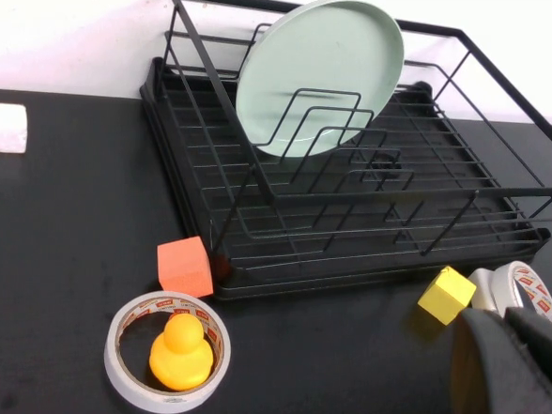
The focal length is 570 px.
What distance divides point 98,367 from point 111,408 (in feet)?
0.11

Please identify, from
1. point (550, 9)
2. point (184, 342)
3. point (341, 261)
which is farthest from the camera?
point (550, 9)

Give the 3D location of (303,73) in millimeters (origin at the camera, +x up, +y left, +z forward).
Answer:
(144, -30, 610)

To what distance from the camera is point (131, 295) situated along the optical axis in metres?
0.48

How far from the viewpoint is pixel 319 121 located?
2.202 feet

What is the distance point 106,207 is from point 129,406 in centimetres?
19.8

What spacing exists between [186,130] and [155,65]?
0.293ft

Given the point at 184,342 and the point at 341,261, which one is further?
the point at 341,261

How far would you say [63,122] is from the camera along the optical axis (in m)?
0.60

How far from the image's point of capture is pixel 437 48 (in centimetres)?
83.8

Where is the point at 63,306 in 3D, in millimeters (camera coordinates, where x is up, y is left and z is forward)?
(-79, 168, 451)

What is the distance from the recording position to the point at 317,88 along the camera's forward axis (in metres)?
0.64

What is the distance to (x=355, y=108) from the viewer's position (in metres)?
0.67

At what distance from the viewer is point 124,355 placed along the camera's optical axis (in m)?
0.44

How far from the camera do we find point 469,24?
0.81m

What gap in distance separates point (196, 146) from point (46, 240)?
0.20 meters

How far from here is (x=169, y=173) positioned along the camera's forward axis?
1.941ft

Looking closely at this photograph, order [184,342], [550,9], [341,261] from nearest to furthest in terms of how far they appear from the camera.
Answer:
[184,342] < [341,261] < [550,9]

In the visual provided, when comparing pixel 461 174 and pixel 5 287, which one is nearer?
pixel 5 287

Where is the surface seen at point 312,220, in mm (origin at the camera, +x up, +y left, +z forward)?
(-15, -40, 627)

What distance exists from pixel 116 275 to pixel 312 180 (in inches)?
10.87

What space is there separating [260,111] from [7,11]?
0.887 ft

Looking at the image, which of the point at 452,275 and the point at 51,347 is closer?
the point at 51,347
